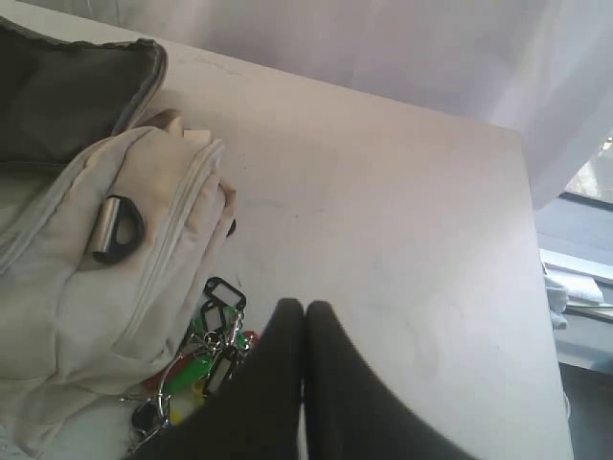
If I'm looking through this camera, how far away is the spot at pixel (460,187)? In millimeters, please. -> It's 631 mm away.
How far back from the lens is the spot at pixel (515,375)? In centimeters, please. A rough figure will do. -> 48 cm, roughly.
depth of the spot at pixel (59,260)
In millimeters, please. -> Approximately 306 mm.
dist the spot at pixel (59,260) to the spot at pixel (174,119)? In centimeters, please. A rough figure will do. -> approx 20 cm
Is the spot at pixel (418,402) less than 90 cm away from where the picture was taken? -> yes
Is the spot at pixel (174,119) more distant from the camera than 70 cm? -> no
